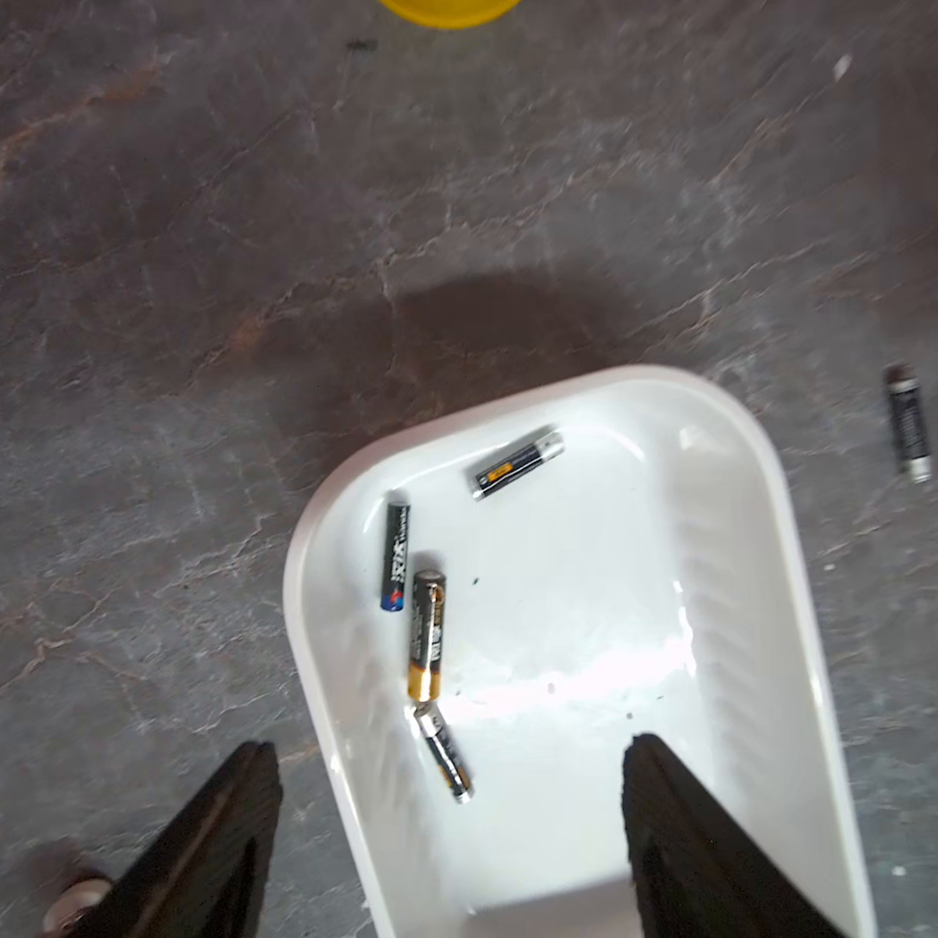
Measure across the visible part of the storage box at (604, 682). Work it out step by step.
Real span ≈ 16.4 cm
Opposite edges: (319, 743), (819, 637)
Span in pixels = sqrt((819 - 319)^2 + (743 - 637)^2) = 511 px
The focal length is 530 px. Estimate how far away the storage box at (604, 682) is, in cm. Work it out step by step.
Depth = focal length * real span / span in pixels = 530 * 16.4 / 511 = 17.0 cm
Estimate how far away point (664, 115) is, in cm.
22.0
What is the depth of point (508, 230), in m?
0.221
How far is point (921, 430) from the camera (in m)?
0.228
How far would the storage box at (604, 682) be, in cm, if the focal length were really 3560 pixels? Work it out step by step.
Depth = focal length * real span / span in pixels = 3560 * 16.4 / 511 = 114.3 cm
